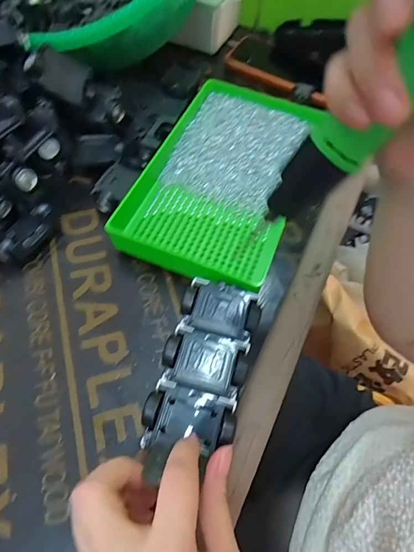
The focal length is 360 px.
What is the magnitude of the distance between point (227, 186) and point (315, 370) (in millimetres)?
251

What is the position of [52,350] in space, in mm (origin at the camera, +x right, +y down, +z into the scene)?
(-129, 63, 299)

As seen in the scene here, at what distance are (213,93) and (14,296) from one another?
31.3 centimetres

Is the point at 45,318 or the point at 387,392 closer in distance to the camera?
the point at 45,318

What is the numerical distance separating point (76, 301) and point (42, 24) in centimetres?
30.4

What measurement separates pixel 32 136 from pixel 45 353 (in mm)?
202

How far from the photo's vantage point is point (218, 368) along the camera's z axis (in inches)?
10.23

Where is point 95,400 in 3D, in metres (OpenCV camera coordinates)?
(-0.088, 0.099, 0.283)

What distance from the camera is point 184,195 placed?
14.62 inches

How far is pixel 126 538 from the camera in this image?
0.17 meters

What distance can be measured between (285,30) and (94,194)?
0.39m

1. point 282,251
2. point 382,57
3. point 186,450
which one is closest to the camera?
point 382,57

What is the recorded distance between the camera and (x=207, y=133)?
15.84 inches

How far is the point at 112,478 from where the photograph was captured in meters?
0.19

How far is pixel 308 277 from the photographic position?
335 mm

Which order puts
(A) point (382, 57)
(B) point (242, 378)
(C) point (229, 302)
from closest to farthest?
(A) point (382, 57) → (B) point (242, 378) → (C) point (229, 302)

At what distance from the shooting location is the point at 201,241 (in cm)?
34.8

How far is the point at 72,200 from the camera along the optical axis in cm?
38.2

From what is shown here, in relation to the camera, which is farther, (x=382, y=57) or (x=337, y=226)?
(x=337, y=226)

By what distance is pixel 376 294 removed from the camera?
317mm

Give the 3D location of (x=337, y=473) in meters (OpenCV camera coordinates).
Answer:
(0.121, 0.183, 0.331)

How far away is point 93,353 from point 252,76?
1.351 ft

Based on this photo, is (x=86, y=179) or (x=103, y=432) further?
(x=86, y=179)
